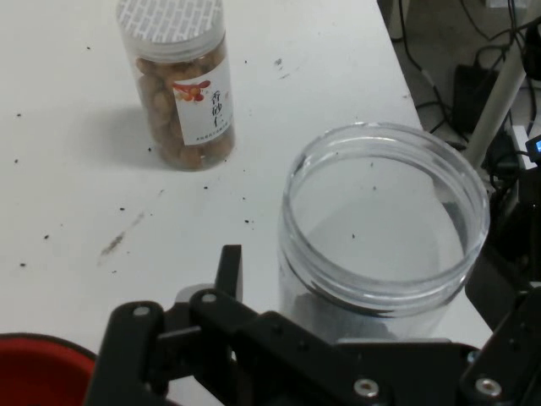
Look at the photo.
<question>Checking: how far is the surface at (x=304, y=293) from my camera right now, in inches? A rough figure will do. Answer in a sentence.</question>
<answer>The distance between the lens and the surface at (x=304, y=293) is 6 in.</answer>
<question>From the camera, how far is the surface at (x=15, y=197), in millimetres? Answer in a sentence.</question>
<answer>Seen from the camera, the surface at (x=15, y=197) lies at a depth of 376 mm.</answer>
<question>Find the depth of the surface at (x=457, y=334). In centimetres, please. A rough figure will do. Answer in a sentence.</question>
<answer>Looking through the camera, the surface at (x=457, y=334) is about 31 cm away.</answer>
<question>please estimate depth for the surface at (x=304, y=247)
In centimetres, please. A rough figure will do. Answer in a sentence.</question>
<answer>The distance between the lens and the surface at (x=304, y=247) is 15 cm.</answer>
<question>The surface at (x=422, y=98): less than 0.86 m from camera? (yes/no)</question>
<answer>no</answer>
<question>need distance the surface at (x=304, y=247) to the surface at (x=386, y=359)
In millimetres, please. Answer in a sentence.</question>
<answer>distance from the surface at (x=304, y=247) to the surface at (x=386, y=359) is roughly 44 mm</answer>
